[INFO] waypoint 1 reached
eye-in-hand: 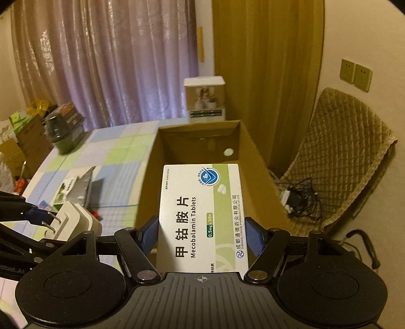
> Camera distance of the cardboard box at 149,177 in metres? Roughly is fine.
Roughly 0.34 m from the viewpoint.
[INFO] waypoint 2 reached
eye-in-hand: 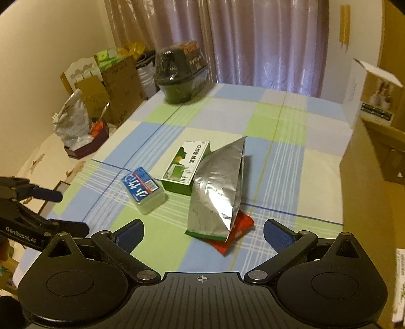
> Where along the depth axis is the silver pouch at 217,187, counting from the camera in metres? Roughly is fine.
It's 0.26 m away.
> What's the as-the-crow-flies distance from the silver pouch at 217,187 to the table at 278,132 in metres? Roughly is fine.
Around 0.24 m.
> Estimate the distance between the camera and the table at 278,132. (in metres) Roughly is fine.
Roughly 0.40 m from the viewpoint.
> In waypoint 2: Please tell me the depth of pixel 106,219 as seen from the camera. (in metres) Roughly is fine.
Approximately 0.31 m.
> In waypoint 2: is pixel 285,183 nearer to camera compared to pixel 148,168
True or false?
true
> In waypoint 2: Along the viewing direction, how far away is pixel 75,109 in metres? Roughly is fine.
Depth: 0.86 m.
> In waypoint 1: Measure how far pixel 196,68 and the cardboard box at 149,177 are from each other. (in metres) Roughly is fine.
Estimated: 1.28 m.
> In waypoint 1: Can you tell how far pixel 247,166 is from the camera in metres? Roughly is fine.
Close to 0.45 m.
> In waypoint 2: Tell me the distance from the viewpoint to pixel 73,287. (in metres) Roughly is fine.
Looks like 0.04 m.
